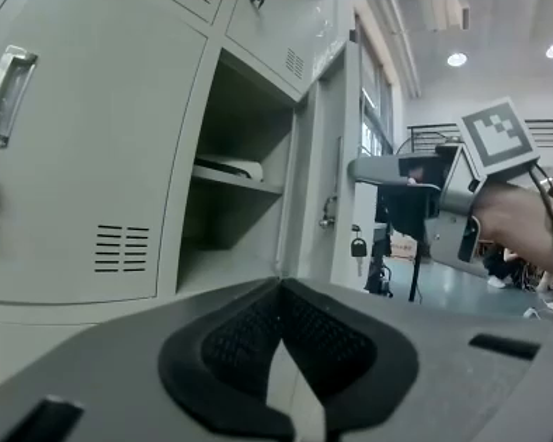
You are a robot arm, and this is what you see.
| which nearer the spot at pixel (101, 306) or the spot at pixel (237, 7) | the spot at pixel (101, 306) |
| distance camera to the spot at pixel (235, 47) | 30.6cm |
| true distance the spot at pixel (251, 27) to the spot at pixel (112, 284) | 51.8cm |
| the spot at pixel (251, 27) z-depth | 32.1cm |
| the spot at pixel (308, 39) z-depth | 46.9cm |
